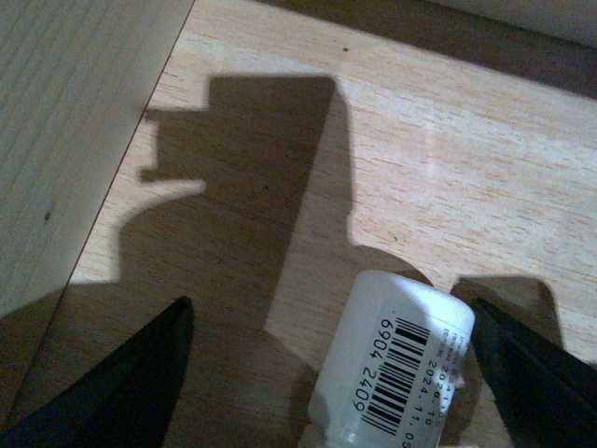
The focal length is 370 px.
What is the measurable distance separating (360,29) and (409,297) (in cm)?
9.9

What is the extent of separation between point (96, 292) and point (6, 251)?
30mm

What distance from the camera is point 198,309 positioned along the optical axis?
0.110m

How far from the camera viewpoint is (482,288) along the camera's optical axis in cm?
11.0

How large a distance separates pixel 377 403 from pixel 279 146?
0.266 feet

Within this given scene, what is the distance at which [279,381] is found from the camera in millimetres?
105

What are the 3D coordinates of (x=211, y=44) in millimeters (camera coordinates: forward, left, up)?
(131, 31, 65)

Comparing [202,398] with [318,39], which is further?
[318,39]

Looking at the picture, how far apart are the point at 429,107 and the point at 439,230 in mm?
43

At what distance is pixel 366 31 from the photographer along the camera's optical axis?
0.436 ft

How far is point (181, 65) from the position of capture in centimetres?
12.9

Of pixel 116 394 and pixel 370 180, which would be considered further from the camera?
pixel 370 180

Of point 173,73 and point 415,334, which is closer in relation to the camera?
point 415,334

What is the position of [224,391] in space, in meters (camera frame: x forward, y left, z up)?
(0.105, 0.021, -0.046)

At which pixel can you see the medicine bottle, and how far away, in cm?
(392, 365), 8.2 cm

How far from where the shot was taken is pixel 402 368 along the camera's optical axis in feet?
0.270

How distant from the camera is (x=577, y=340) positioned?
0.107 metres

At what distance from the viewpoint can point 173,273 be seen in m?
0.113
